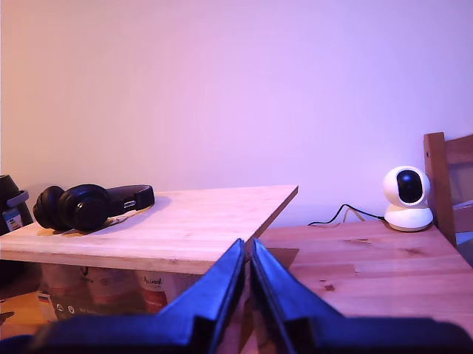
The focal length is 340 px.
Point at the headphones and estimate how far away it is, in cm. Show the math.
Pixel: (81, 208)
Endpoints: (93, 184), (93, 229)
Size in the image = 229 - 184 = 45 px
Actual size: about 6.9 cm
Depth = focal length * actual size / size in the image = 340 * 6.9 / 45 = 52.1 cm
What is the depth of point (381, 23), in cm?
65.7
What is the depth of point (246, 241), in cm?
38.4
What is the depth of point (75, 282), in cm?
49.7
